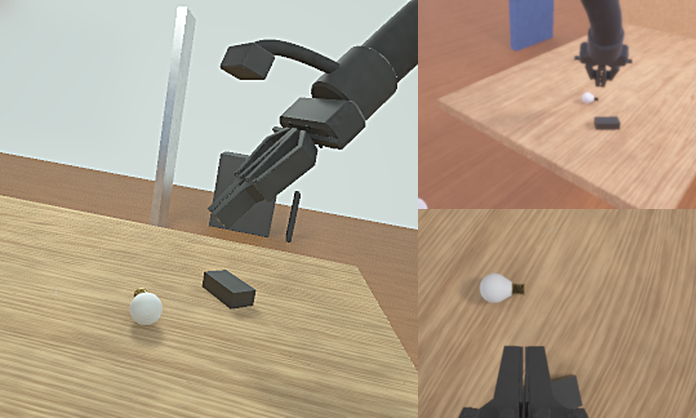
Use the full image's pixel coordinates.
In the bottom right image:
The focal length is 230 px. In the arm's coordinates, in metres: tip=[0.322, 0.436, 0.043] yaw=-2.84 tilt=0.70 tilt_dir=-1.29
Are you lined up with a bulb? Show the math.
Bulb: pixel (499, 288)
Where the gripper would land if lowered straight down: (522, 358)
Offset right in the image: about -0.023 m
Offset up in the image: about 0.066 m
Image right, in the arm's axes = (cos(yaw), sin(yaw)) = (cos(-2.84), sin(-2.84)) = (-0.955, -0.297)
Image up, in the arm's axes = (-sin(yaw), cos(yaw)) = (0.297, -0.955)
Move = offset right * image right + offset up * image up = -0.023 * (-0.955, -0.297) + 0.066 * (0.297, -0.955) = (0.042, -0.056) m
Goal = tip + move = (0.322, 0.436) + (0.042, -0.056) = (0.364, 0.380) m
Distance to move = sqrt(0.042^2 + (-0.056)^2) = 0.070 m
Lined up (within 0.02 m)? 0.070 >= 0.02, so no
